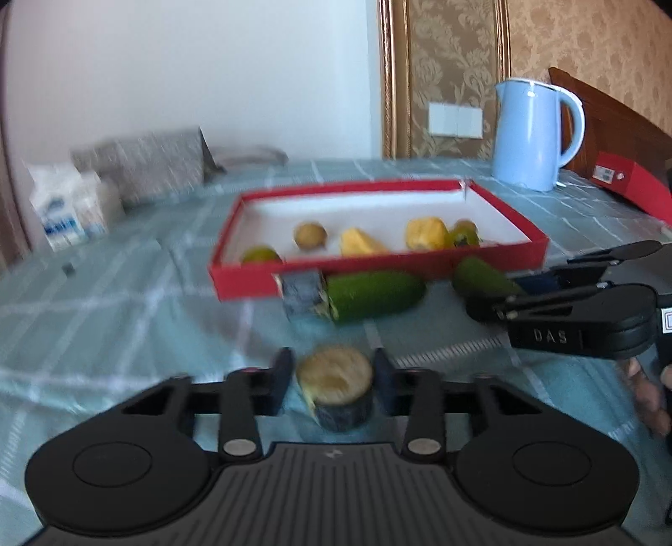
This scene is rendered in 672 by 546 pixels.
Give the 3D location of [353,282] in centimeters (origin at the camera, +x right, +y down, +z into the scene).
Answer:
(1.3, 0.2, 21.1)

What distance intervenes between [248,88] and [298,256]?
0.65 m

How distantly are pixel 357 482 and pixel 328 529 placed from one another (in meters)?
0.01

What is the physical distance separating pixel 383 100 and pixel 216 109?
437 millimetres

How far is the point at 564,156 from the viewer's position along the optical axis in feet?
1.62

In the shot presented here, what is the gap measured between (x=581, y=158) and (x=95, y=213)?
4.195 ft

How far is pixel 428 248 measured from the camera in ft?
0.95

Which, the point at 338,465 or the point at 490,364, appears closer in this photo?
the point at 338,465

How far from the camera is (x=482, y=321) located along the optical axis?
21.1 centimetres

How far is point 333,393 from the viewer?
0.391 feet

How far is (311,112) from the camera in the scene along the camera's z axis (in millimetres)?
762

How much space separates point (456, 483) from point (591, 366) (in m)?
0.20

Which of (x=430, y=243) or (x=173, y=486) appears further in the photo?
(x=430, y=243)

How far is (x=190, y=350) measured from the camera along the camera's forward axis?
7.84 inches

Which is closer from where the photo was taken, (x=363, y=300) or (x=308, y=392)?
(x=308, y=392)

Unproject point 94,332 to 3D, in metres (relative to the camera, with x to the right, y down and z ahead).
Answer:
(-0.206, 0.045, 0.212)

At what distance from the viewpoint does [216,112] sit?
0.71 meters

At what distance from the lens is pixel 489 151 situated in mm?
795

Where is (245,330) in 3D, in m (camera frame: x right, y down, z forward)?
(-0.063, 0.036, 0.218)

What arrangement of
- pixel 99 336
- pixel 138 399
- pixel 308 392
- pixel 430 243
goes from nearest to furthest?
1. pixel 138 399
2. pixel 308 392
3. pixel 99 336
4. pixel 430 243

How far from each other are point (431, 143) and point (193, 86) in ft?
2.18

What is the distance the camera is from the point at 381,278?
21.7 centimetres

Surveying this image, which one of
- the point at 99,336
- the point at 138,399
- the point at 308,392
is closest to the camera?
the point at 138,399
